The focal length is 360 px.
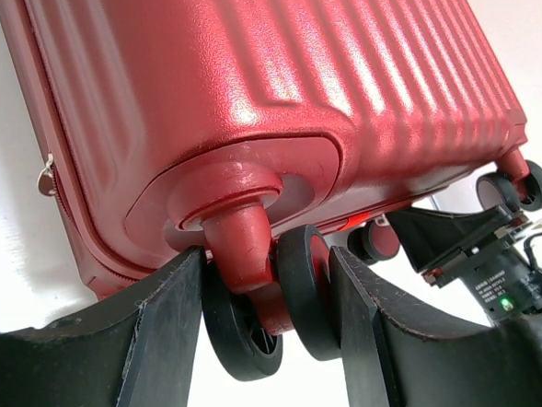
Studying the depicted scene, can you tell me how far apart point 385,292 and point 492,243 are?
256 mm

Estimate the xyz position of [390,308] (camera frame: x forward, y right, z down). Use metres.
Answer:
(0.082, 0.027, 0.024)

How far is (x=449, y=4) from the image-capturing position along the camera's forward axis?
0.361m

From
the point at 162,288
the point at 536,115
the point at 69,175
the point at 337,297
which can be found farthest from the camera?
the point at 536,115

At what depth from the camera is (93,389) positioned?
0.062m

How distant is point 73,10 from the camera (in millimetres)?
189

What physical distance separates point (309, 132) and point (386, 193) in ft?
0.424

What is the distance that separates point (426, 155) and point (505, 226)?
0.371 feet

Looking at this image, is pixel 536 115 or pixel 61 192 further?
pixel 536 115

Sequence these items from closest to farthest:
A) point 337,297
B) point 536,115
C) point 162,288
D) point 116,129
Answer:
1. point 162,288
2. point 337,297
3. point 116,129
4. point 536,115

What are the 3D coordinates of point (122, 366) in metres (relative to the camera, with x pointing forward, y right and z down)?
(0.071, -0.029, 0.032)

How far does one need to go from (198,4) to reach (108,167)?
89 mm

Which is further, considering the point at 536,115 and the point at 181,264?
the point at 536,115

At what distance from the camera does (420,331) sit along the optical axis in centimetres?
6.0

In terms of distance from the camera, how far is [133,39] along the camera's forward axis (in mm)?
161

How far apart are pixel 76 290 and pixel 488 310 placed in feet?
1.144

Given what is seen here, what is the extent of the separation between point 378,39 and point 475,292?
23.1 cm

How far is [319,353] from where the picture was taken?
0.137 metres

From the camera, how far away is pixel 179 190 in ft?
0.505

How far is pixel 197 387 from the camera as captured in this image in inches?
12.30

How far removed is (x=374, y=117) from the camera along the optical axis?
0.207m

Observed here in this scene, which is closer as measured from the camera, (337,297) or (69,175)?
(337,297)

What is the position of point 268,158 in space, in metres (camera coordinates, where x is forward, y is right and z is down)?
(0.160, -0.001, -0.020)
